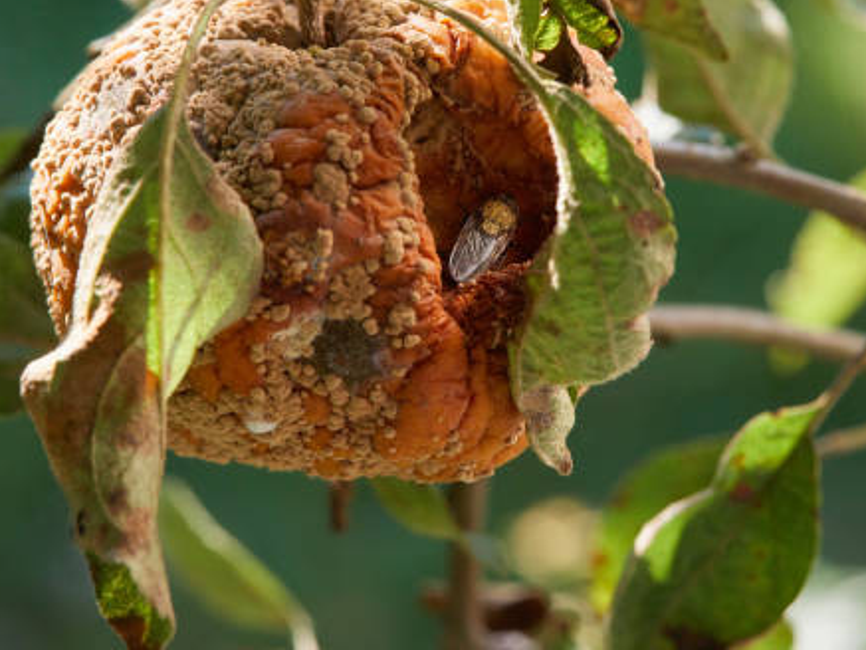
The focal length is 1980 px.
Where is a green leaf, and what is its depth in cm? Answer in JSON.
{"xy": [589, 274], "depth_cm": 20.7}
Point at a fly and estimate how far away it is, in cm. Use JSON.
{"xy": [484, 238], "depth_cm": 22.3}
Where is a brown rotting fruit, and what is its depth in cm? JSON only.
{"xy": [335, 222], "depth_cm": 21.1}
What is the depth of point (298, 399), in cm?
21.7
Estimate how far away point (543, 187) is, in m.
0.228
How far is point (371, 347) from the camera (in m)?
0.215
